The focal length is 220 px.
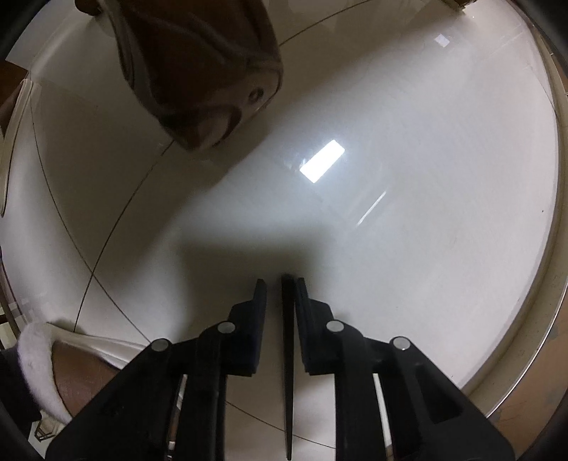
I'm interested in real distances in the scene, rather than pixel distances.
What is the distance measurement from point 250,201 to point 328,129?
0.059 meters

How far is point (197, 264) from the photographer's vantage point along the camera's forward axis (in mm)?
117

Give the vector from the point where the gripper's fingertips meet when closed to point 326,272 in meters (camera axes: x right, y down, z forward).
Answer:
(0.024, -0.013, -0.011)

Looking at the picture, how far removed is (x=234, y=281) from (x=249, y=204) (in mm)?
43

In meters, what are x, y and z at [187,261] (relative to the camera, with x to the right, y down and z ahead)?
(-0.054, 0.018, 0.117)

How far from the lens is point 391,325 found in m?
0.122

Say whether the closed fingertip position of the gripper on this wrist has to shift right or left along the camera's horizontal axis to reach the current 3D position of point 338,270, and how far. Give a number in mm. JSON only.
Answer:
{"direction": "right", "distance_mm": 31}

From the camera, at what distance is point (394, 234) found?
0.116 metres

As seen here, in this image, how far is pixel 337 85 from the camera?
10.8cm

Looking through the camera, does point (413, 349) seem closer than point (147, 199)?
Yes

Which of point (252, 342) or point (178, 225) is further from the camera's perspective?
point (178, 225)

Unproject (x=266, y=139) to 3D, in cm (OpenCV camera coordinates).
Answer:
(-0.8, -5.0, 11.2)

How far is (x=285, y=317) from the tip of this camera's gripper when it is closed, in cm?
1.7

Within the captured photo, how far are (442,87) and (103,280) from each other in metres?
0.296

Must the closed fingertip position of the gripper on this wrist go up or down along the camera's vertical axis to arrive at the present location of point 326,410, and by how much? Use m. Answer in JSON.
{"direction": "down", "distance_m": 0.109}

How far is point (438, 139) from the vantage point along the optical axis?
0.365ft

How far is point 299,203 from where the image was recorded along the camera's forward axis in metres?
0.115

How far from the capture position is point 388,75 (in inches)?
4.21

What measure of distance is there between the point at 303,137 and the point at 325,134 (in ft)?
0.041

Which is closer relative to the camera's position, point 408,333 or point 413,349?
point 413,349

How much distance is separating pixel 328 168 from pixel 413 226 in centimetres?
6.3

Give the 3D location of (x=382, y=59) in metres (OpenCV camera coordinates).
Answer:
(0.071, -0.120, 0.105)

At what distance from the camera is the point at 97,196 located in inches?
4.44

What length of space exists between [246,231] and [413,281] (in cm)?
10.8

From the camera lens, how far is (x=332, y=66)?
107 mm
